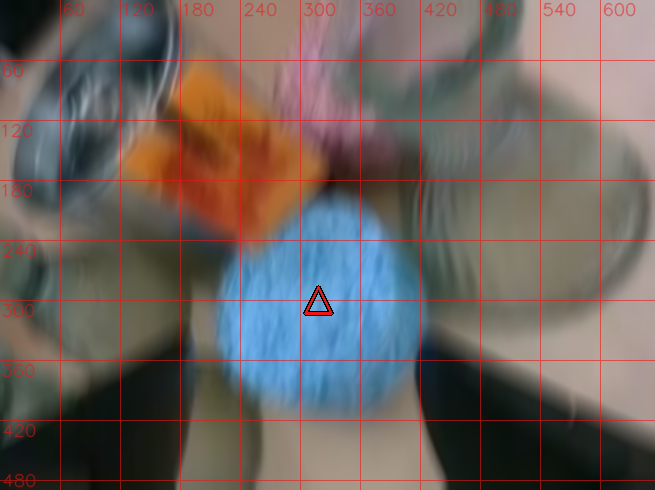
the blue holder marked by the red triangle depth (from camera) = 15.3 cm
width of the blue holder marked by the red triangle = 6.0 cm
